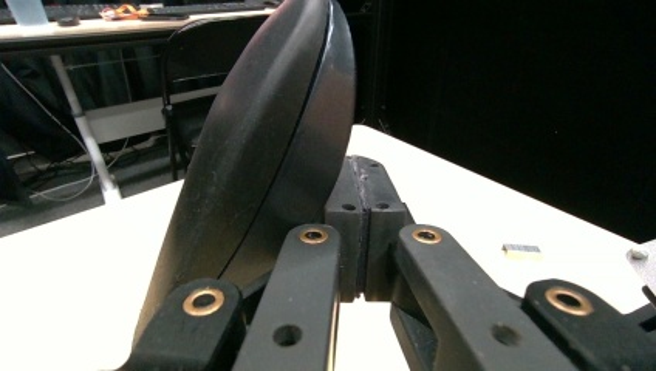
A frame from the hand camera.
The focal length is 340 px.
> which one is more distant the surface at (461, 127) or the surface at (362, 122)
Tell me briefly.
The surface at (362, 122), by depth.
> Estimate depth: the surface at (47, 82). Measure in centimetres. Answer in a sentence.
The camera is 151.5 cm from the surface at (47, 82).
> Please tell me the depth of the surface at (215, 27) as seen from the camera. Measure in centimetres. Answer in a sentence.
The surface at (215, 27) sits about 100.0 cm away.
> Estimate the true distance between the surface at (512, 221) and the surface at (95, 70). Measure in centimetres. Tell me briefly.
About 189.3 cm apart.
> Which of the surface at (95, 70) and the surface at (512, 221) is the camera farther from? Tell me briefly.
Probably the surface at (95, 70).
